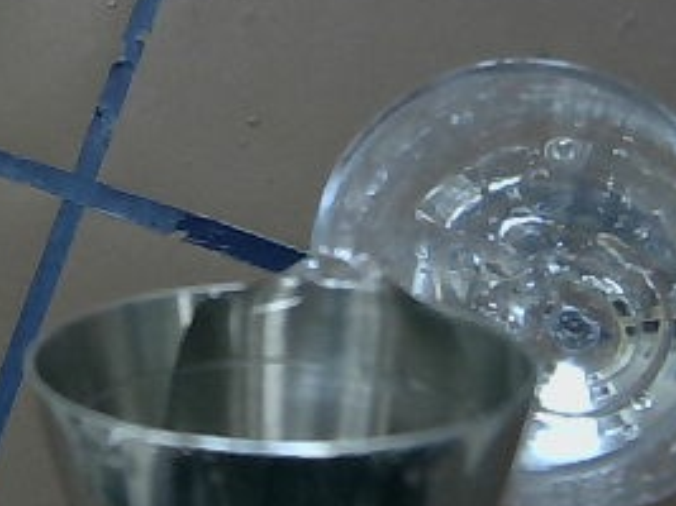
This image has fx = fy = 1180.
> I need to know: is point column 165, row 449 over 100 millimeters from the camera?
yes
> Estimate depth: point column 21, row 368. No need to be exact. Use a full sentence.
In this image, the depth of point column 21, row 368 is roughly 42 centimeters.
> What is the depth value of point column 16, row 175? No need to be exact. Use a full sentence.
The distance between the lens and point column 16, row 175 is 43 centimeters.
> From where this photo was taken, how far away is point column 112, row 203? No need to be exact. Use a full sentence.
Relative to the camera, point column 112, row 203 sits at a depth of 42 centimeters.
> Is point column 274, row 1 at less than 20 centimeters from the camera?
no
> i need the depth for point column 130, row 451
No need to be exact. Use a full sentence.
From the viewpoint of this photo, point column 130, row 451 is 18 centimeters away.
